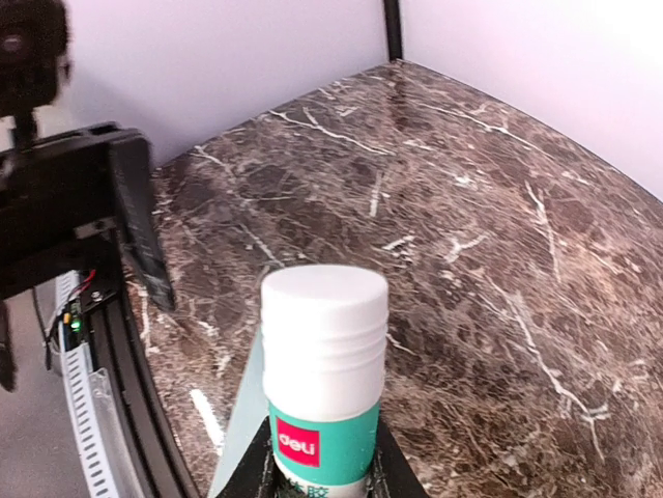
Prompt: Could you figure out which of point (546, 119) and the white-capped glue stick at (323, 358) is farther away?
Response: Point (546, 119).

